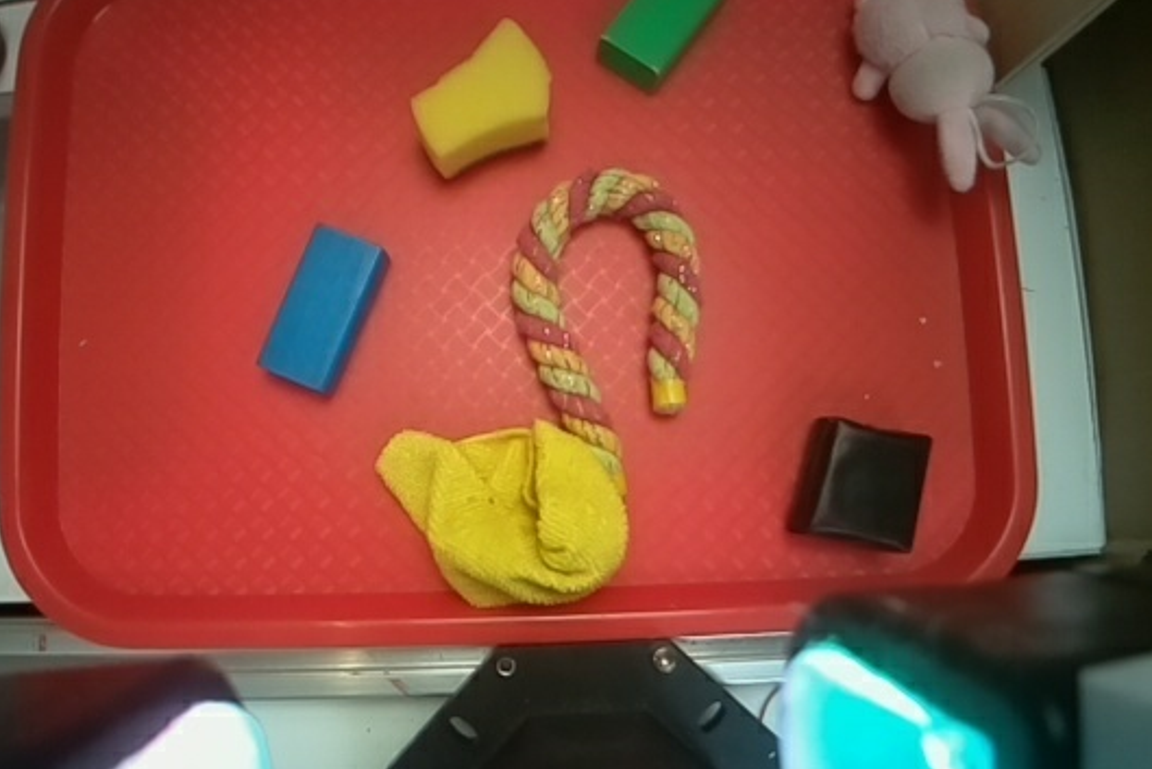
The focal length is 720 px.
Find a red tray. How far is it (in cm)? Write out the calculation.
Position in the image: (131, 547)
Edge pixels: (5, 281), (1015, 281)
Size in the image = 1015 - 5 = 1010 px
Physical size ≈ 40.2 cm
Depth = focal length · physical size / size in the image = 720 · 40.2 / 1010 = 28.7 cm
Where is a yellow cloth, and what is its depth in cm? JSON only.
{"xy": [510, 508], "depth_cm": 26.3}
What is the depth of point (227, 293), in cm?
28.4
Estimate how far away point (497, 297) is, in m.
0.285
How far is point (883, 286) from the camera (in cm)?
29.1
